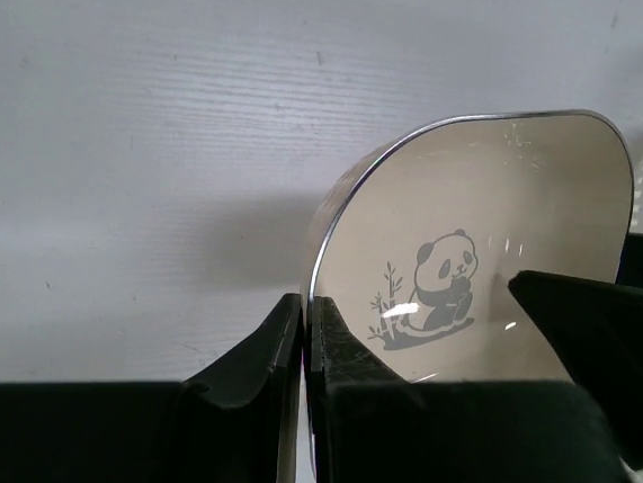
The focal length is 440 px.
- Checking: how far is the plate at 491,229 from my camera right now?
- Around 17.5 cm
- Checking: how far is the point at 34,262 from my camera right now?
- Around 20.6 cm
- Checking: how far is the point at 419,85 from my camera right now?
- Around 27.5 cm
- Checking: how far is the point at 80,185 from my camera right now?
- Around 21.0 cm
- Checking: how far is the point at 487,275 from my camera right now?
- Around 18.2 cm
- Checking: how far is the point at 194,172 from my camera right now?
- Around 22.9 cm
